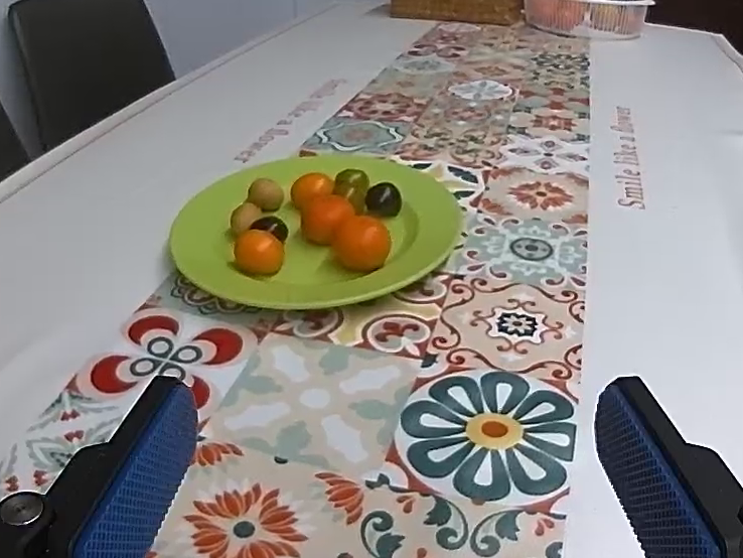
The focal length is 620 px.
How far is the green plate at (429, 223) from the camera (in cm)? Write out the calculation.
Physical size ≈ 21.6 cm
Edge pixels: (169, 244), (462, 220)
Apparent size = √((462 − 169)² + (244 − 220)²) = 294 px
Distance from the camera = focal length × physical size / apparent size = 620 × 21.6 / 294 = 45.6 cm
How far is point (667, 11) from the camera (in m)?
2.30
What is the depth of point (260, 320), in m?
0.39
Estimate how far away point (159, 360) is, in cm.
35.3
